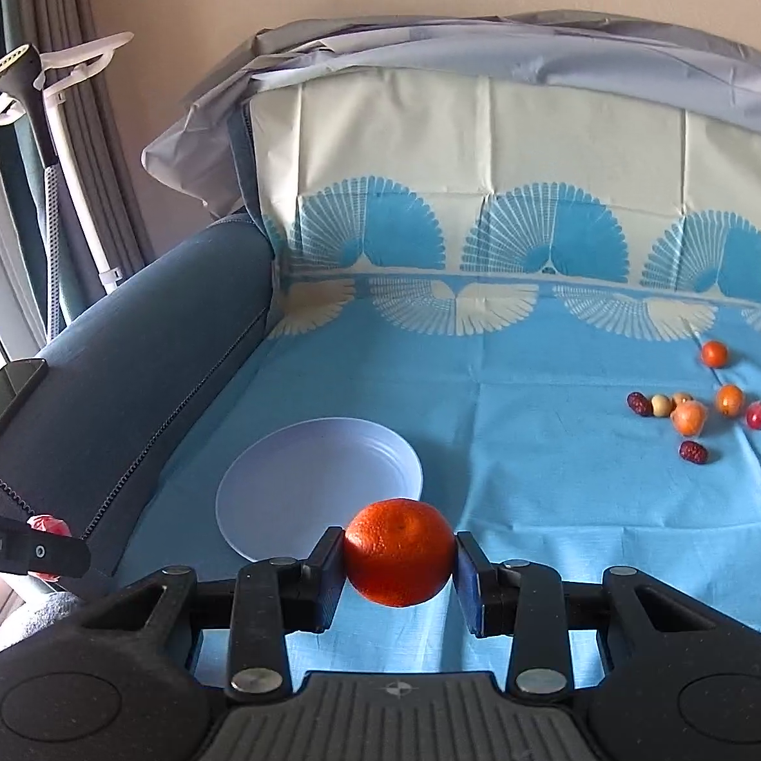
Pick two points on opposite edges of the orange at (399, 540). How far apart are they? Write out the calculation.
True span ≈ 3.1 cm
Opposite edges: (399, 498), (399, 607)
Span in the image = 607 − 498 = 109 px
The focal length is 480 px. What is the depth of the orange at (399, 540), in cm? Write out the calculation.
Depth = focal length × true span ÷ span in the image = 480 × 3.1 ÷ 109 = 13.7 cm
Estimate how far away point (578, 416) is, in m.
0.502
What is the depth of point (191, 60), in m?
0.726
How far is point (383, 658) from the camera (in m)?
0.323
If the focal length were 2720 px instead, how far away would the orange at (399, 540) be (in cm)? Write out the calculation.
Depth = focal length × true span ÷ span in the image = 2720 × 3.1 ÷ 109 = 77.4 cm
